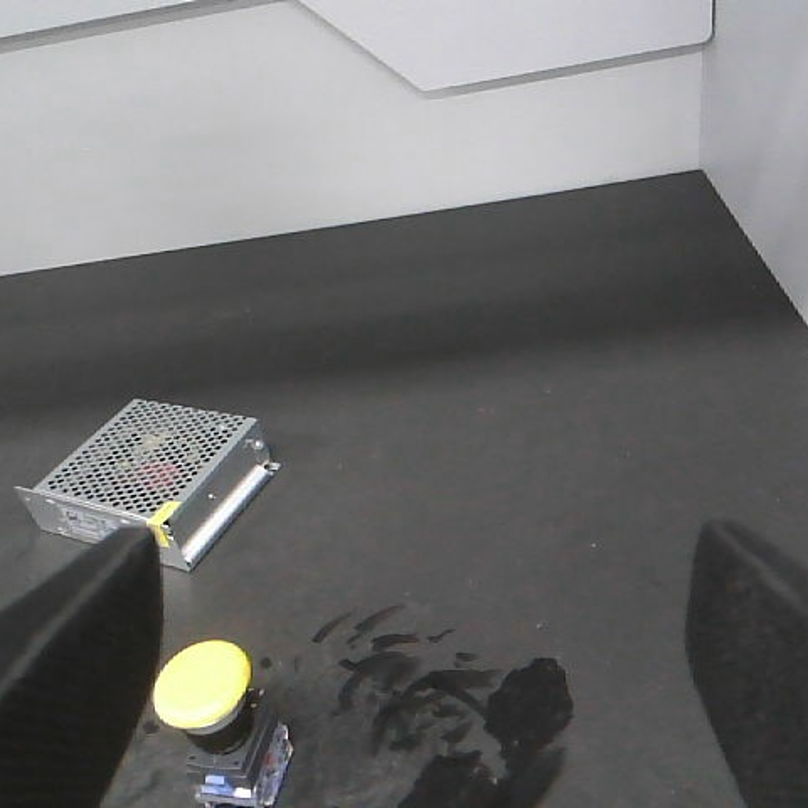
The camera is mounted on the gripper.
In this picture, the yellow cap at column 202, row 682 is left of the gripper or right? left
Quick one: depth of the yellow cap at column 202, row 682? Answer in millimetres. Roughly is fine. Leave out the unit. 337
